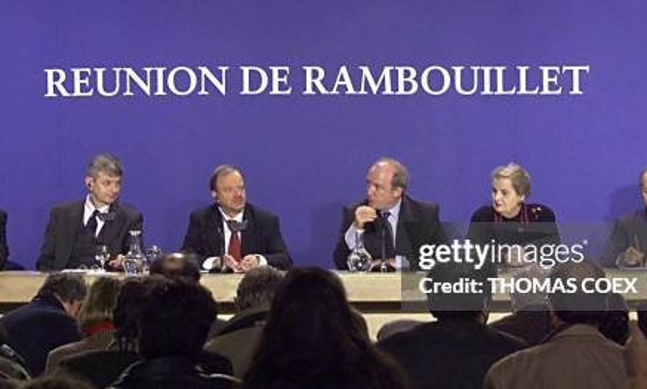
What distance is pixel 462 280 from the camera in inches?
326

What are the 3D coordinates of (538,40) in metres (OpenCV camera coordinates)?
(1.37, -0.98, 17.56)

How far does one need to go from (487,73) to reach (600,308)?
9981 mm

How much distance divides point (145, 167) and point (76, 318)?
7587 mm

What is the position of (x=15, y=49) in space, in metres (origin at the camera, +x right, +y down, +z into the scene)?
(-2.00, -0.94, 17.91)

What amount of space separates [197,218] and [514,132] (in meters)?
2.69

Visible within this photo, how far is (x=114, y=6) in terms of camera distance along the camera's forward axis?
17881 mm

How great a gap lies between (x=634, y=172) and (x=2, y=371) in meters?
10.2

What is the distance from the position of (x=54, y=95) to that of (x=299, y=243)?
1.86 m

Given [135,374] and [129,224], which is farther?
[129,224]

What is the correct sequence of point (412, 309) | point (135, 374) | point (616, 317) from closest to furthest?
point (135, 374)
point (616, 317)
point (412, 309)

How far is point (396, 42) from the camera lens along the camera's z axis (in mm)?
17696

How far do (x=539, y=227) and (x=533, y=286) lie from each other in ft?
9.46

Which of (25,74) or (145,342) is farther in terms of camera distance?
(25,74)

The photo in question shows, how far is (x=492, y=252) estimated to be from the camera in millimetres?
14883

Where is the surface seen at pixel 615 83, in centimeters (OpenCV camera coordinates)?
(186, -71, 1758)

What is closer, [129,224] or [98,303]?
[98,303]

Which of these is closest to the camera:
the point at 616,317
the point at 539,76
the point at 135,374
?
the point at 135,374

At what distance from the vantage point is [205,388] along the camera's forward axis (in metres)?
6.48

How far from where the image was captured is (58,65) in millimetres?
17869

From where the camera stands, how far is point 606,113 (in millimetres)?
17606

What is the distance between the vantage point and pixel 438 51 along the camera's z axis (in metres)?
17.7

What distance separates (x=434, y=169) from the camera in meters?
17.7
